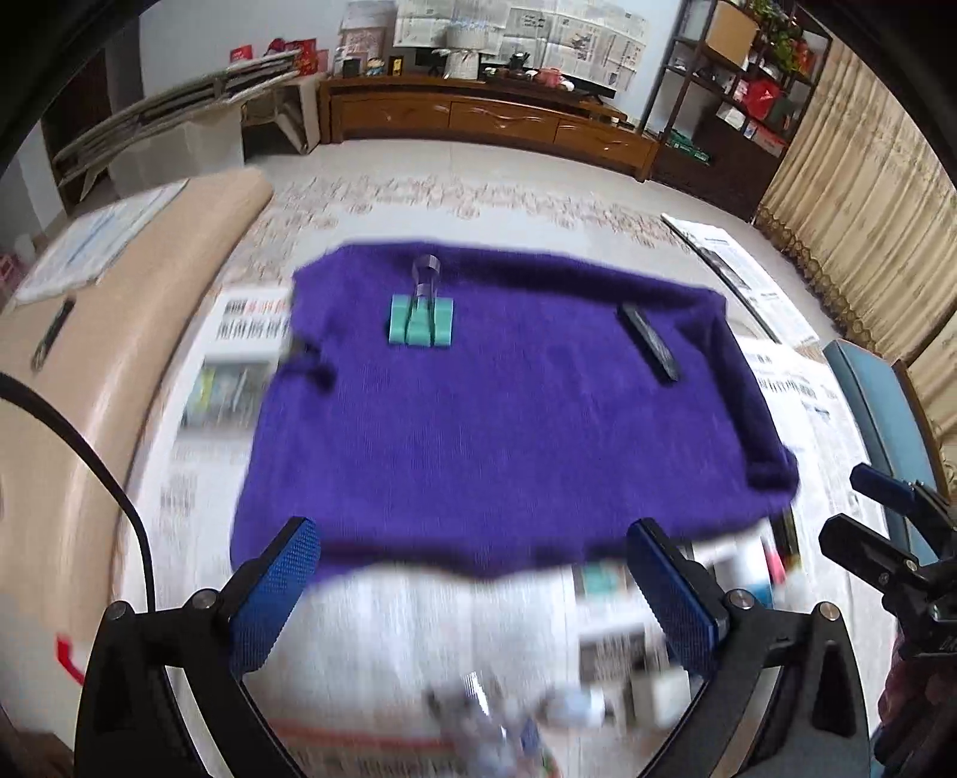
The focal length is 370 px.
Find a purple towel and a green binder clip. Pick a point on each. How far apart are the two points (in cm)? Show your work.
Purple towel: at (509, 449), depth ~ 21.0 cm
Green binder clip: at (420, 319), depth ~ 23.4 cm
Difference across the image ~ 9.9 cm
Depth difference = 23.4 - 21.0 = 2.4 cm
Straight-line distance = sqrt(difference across the image**2 + depth difference**2) = sqrt(9.9**2 + 2.4**2) = 10.2 cm
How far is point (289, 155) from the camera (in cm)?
134.8
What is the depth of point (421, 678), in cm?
14.4
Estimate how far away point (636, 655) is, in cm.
15.9
